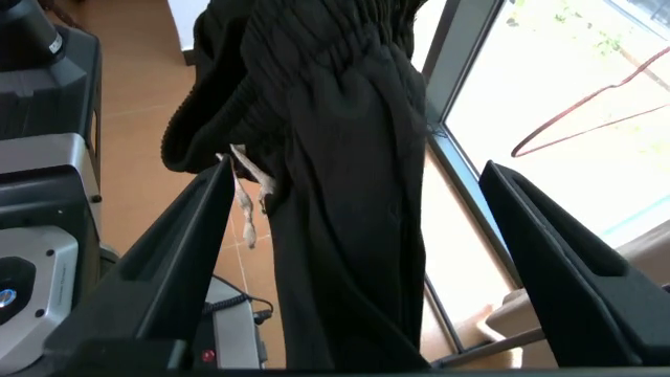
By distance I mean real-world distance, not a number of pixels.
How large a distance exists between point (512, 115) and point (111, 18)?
2.155 meters

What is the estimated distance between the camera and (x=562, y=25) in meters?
0.904

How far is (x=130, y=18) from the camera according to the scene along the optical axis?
192.1 cm

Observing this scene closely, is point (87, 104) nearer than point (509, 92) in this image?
Yes

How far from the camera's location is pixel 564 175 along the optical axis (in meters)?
1.027

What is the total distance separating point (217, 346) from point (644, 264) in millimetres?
934

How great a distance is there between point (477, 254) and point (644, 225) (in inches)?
20.76

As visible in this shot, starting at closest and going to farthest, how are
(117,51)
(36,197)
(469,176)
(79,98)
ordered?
(36,197), (79,98), (469,176), (117,51)

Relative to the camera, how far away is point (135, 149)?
1.449 metres

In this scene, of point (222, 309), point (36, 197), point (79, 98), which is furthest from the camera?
point (222, 309)

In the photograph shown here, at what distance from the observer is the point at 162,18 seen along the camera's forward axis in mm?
1945

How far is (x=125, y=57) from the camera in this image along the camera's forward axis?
1752 millimetres

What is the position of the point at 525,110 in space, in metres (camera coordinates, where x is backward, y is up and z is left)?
(-1.118, 0.258, -0.644)

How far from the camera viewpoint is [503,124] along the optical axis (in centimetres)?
122.7

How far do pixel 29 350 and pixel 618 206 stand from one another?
1179 millimetres

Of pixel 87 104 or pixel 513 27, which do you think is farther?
pixel 513 27

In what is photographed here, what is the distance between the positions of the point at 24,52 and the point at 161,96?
1.293m

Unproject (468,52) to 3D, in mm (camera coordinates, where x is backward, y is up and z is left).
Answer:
(-1245, 500, -506)

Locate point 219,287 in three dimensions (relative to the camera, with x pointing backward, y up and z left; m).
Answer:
(-0.916, -0.271, 0.306)

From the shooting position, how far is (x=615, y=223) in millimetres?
892

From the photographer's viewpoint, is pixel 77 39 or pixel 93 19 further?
pixel 93 19

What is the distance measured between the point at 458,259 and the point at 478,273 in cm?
8.8

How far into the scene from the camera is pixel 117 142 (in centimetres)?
145.8
